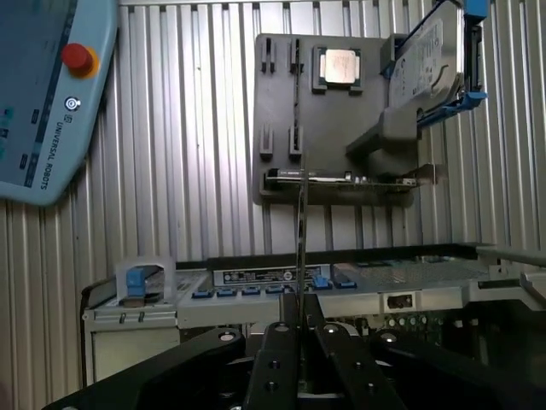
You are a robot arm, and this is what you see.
From the lens, the point at (262, 188) is about 0.39 meters away.
The distance from the camera to the point at (92, 217) comes out to 0.42 meters.
The point at (254, 132) lies at a distance from the point at (184, 334) of about 0.25 meters.
Looking through the camera, the point at (95, 222) is about 0.42 meters away.
Relative to the camera, the point at (254, 132) sits at a depth of 0.42 meters.
The point at (477, 92) lies at a distance from the point at (229, 66) of about 0.29 meters.
